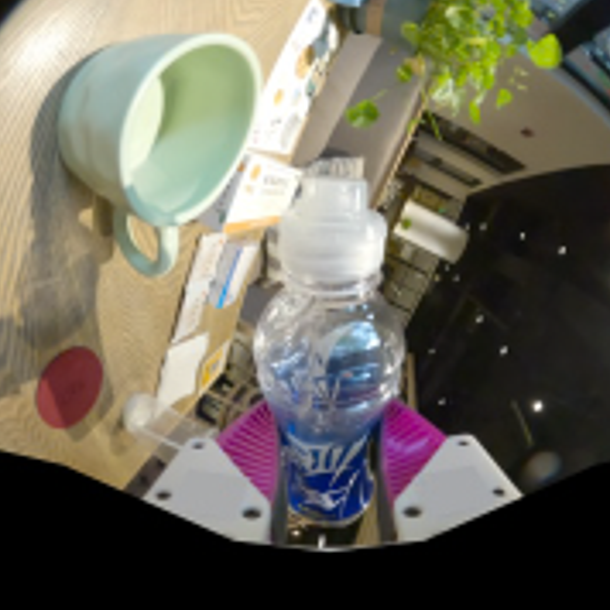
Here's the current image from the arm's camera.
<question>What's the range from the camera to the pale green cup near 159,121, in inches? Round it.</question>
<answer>6 in.</answer>
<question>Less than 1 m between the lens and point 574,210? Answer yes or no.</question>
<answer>No.</answer>
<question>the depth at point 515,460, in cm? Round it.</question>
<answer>208 cm.</answer>
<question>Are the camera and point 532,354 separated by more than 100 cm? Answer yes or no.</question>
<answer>Yes.</answer>
